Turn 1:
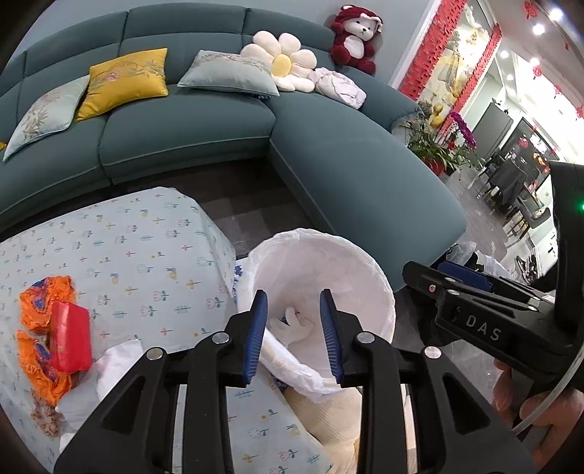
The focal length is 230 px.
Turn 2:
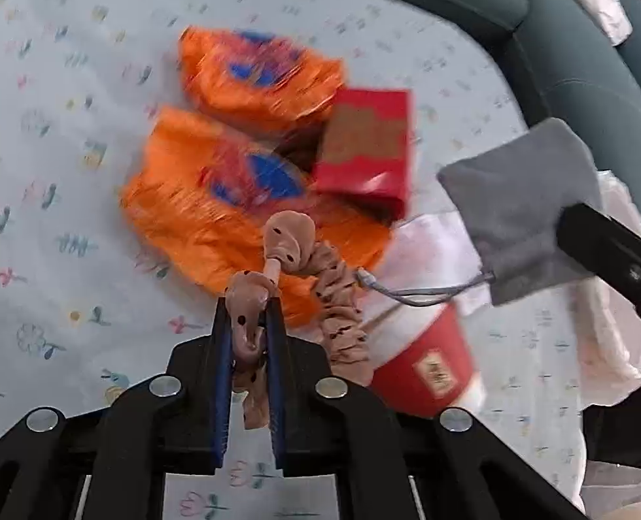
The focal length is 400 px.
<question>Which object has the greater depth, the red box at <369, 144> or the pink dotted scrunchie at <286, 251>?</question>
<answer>The red box</answer>
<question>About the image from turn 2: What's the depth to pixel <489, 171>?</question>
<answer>Around 15.5 centimetres</answer>
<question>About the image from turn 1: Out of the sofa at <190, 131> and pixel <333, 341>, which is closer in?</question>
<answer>Pixel <333, 341></answer>
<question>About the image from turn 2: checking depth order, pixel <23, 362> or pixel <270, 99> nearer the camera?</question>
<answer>Pixel <23, 362></answer>
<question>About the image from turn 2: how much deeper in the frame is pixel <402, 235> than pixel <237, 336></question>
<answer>Around 16.6 centimetres</answer>
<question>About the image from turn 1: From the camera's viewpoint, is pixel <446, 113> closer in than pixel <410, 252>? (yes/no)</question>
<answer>No</answer>
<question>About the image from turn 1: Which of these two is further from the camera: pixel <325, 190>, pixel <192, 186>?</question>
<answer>Pixel <192, 186></answer>
